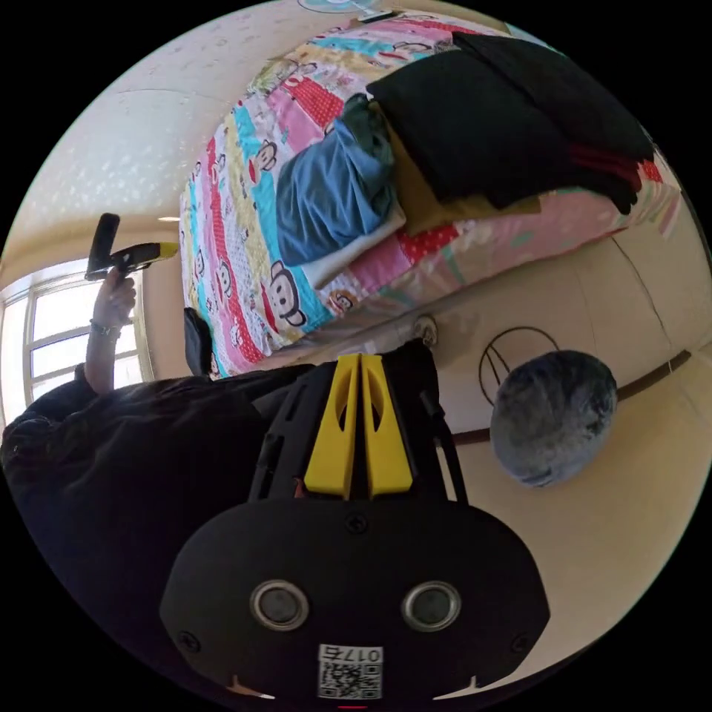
Prompt: Compute the norm of the vector from the surface at (483, 213) to the surface at (338, 257).
Response: 21.5cm

Prompt: Nearer to camera: the surface at (338, 257), or the surface at (334, 214)?
Response: the surface at (334, 214)

Prompt: Tell me which of the surface at (483, 213) and the surface at (216, 292) is more distant from the lens.
Response: the surface at (216, 292)

Prompt: Seen from the camera, which is farther off, the surface at (363, 181) or the surface at (222, 210)?
Response: the surface at (222, 210)

Prompt: the surface at (456, 519) further than 10cm from cam
Response: no

